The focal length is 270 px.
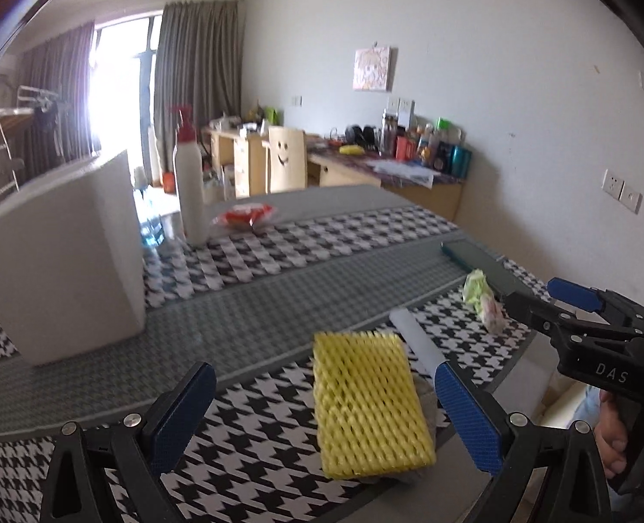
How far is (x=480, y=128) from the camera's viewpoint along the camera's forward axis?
3.067 ft

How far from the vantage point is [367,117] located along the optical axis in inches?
57.98

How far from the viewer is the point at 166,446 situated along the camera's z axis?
57mm

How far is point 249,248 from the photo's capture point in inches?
14.18

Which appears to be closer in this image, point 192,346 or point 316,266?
point 192,346

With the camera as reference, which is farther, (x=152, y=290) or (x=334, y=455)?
(x=152, y=290)

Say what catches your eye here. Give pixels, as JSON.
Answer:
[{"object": "yellow foam net", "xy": [368, 407]}, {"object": "grey cloth", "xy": [426, 400]}]

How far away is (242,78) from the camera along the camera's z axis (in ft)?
9.57

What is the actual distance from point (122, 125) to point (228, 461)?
4061 millimetres

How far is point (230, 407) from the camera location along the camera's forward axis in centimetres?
16.7

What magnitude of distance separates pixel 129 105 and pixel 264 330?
4.00 m

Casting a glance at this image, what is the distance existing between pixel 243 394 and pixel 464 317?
24.9 cm

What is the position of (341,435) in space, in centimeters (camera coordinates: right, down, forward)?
(1.1, 9.6, 12.5)

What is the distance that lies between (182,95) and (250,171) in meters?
2.26

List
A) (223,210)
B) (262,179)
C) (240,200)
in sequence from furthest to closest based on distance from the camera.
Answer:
(262,179) > (240,200) > (223,210)

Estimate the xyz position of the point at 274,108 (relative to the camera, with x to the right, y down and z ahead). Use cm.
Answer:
(-49.2, -159.1, 240.0)

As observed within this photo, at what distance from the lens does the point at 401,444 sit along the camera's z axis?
0.12 m

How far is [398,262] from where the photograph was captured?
361mm
